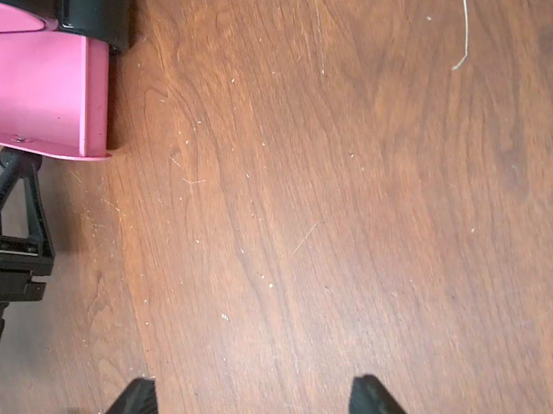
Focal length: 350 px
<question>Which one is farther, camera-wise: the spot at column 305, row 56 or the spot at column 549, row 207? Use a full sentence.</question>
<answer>In terms of distance to the camera, between the spot at column 305, row 56 and the spot at column 549, row 207 the larger belongs to the spot at column 305, row 56.</answer>
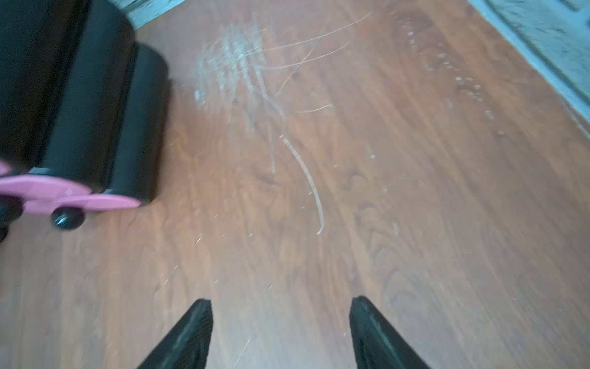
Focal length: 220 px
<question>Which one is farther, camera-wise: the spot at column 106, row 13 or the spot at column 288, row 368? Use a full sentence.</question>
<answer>In terms of distance to the camera, between the spot at column 106, row 13 and the spot at column 288, row 368 the larger belongs to the spot at column 106, row 13.</answer>
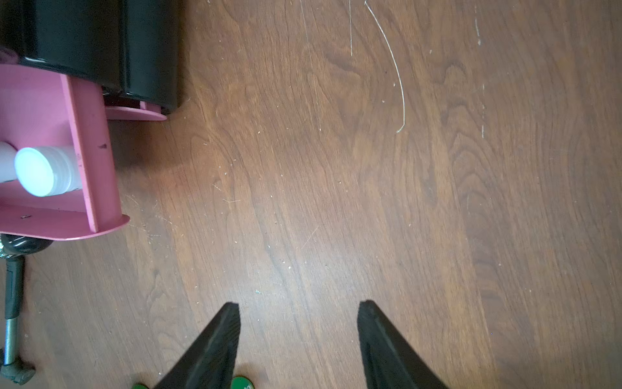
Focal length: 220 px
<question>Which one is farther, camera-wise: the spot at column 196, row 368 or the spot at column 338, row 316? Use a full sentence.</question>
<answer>In terms of distance to the camera, between the spot at column 196, row 368 and the spot at column 338, row 316 the larger belongs to the spot at column 338, row 316.</answer>
